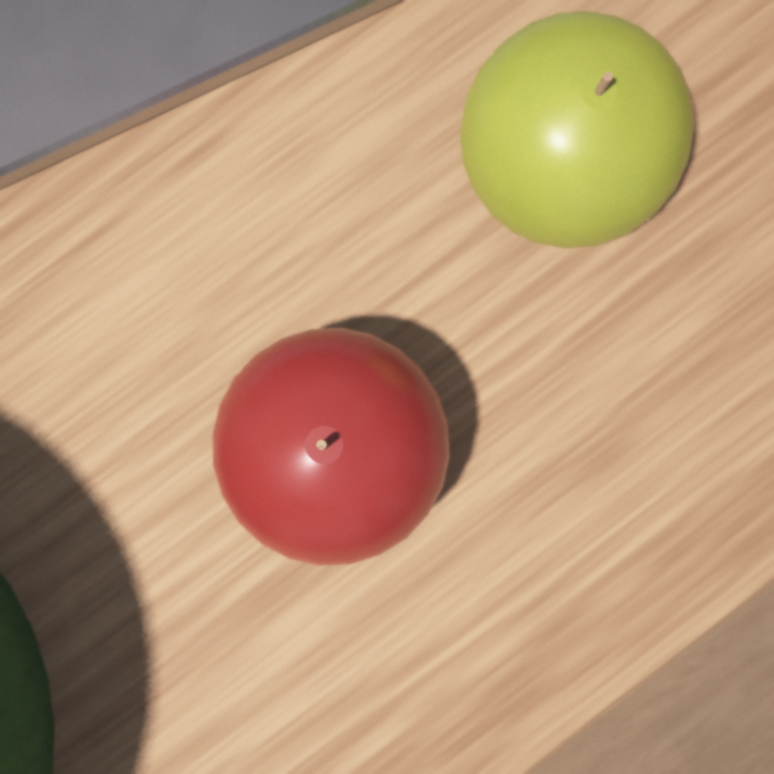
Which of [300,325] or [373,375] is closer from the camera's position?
[373,375]

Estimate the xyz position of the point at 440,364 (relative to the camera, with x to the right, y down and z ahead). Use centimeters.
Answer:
(1.8, -0.8, 31.0)

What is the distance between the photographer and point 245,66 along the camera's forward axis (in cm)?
31.1

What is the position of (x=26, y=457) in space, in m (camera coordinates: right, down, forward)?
(-0.125, 0.024, 0.308)

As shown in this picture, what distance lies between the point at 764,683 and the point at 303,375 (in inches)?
32.34

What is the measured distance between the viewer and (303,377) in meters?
0.248

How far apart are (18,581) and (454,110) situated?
0.223 metres

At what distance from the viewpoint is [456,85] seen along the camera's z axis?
12.50 inches

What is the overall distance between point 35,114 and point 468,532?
0.206m

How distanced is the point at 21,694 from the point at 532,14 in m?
0.287

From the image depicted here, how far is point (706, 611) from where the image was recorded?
305 millimetres

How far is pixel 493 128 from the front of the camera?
0.855ft

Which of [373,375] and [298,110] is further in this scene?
[298,110]

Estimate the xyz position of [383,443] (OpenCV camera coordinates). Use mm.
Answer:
(-1, 15, 244)

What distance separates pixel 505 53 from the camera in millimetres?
263

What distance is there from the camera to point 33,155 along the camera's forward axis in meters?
0.304

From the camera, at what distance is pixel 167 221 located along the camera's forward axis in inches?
12.36

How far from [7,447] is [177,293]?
7.9cm

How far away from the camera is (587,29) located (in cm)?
25.6

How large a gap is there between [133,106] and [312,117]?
0.201 ft
